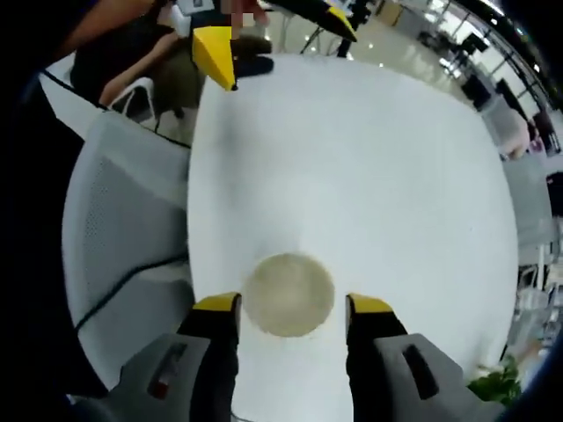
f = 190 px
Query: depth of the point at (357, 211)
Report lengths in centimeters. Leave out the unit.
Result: 27.2
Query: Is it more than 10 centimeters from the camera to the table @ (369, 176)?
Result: yep
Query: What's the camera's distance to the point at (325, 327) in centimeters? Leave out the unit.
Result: 23.1
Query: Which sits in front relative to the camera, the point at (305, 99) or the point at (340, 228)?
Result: point at (340, 228)
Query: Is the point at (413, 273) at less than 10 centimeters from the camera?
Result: nope
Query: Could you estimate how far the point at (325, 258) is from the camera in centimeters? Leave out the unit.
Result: 25.3
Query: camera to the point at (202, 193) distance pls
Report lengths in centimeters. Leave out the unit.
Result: 25.2
